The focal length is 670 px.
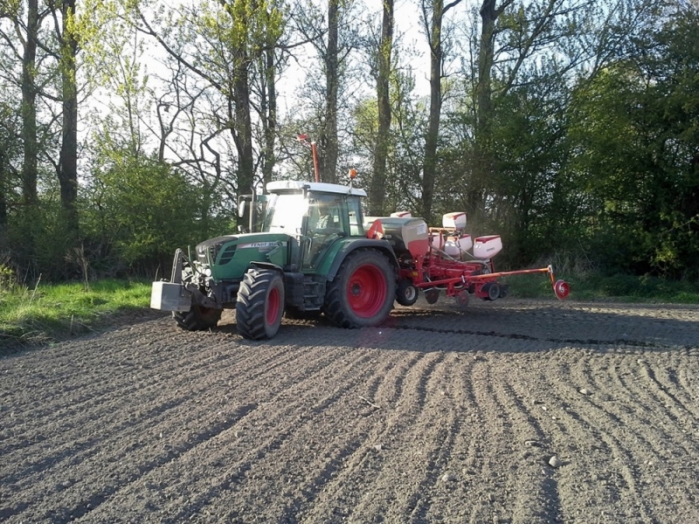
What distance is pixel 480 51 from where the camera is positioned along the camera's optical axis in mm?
18672

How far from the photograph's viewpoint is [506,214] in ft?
57.8

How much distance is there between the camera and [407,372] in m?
6.63

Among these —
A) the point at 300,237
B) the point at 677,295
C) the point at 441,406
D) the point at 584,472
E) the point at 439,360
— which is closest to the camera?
the point at 584,472

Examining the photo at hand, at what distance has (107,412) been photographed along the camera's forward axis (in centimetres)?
514

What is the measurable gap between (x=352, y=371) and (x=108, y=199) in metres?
10.7

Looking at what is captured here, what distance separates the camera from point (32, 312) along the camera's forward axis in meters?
8.64

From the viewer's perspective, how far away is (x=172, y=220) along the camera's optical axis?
49.8 ft

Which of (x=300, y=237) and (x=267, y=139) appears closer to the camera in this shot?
(x=300, y=237)

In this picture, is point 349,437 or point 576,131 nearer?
point 349,437

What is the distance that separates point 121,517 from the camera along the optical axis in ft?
11.1

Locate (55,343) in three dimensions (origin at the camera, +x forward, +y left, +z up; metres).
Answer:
(8.12, 3.59, -1.00)

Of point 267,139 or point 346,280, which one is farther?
point 267,139

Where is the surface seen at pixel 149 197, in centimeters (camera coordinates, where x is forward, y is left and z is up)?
(1509, 453, 146)

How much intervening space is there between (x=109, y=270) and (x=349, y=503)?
13767mm

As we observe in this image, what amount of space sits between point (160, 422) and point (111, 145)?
11.9m

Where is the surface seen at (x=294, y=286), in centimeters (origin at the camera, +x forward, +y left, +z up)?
(887, 73, -32)

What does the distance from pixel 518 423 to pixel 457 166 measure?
13.4m

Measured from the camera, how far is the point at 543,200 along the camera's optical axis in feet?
57.3

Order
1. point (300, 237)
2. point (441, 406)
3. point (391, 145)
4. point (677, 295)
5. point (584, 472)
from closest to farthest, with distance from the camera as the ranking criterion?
point (584, 472) < point (441, 406) < point (300, 237) < point (677, 295) < point (391, 145)

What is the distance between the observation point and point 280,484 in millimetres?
3814

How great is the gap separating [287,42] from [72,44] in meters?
5.90

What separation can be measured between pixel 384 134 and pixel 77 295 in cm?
968
